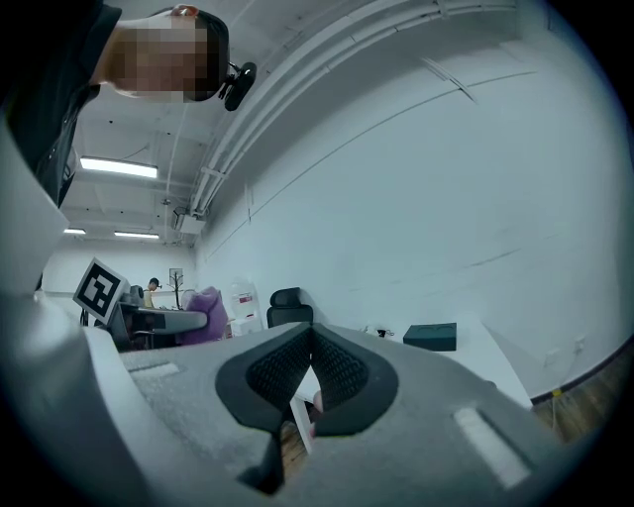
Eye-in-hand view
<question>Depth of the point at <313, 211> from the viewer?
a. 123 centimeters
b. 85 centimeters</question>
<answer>a. 123 centimeters</answer>
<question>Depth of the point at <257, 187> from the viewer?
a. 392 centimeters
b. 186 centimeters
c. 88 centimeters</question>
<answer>b. 186 centimeters</answer>
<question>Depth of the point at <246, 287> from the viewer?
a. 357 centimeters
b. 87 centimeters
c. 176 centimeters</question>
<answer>c. 176 centimeters</answer>
